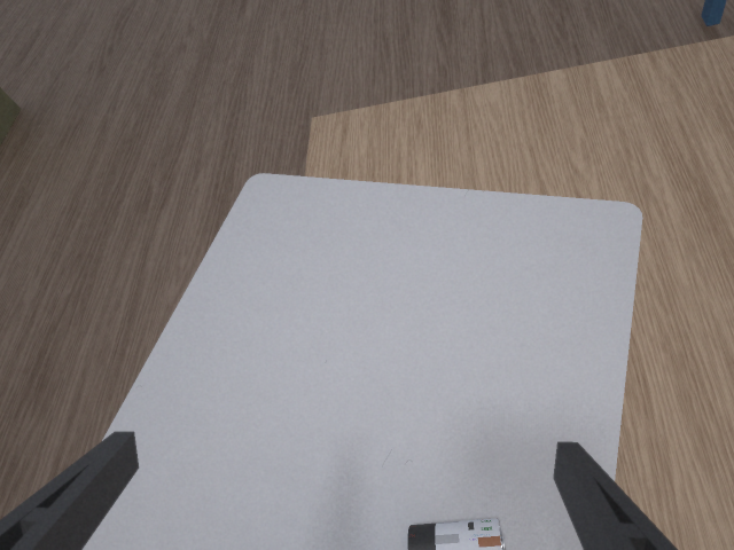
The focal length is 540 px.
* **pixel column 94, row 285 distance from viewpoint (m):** 1.644
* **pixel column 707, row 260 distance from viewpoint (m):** 0.443
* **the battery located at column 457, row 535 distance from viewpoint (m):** 0.353
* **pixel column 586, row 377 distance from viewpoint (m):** 0.418
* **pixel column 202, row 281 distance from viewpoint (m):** 0.579
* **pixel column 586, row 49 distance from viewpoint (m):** 1.643
